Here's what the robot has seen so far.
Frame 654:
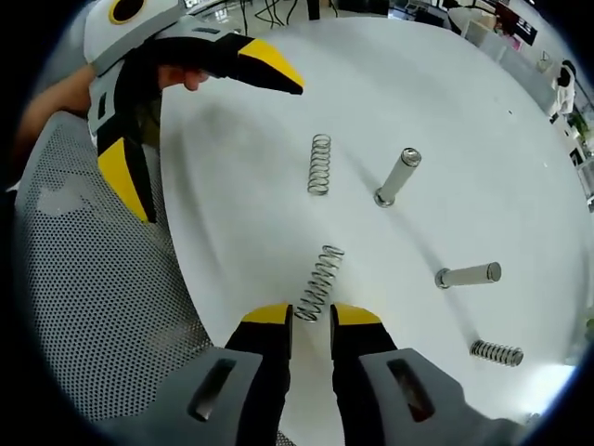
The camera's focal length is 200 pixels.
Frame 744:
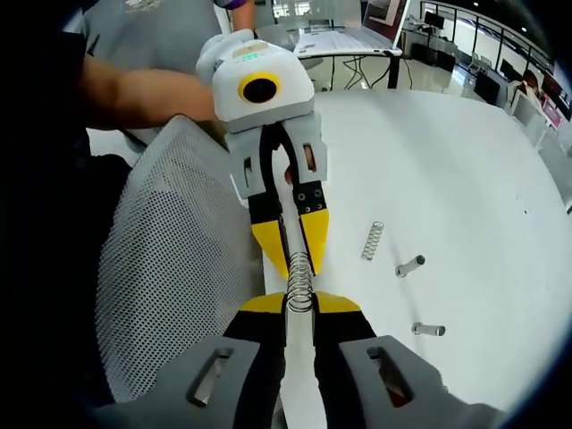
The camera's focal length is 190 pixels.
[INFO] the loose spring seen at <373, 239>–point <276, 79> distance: 22 cm
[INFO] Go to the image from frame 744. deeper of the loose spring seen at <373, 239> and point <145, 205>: the loose spring seen at <373, 239>
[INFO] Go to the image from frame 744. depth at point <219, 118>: 12 cm
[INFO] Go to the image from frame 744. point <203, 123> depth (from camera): 24 cm
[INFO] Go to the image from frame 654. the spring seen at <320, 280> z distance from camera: 13 cm
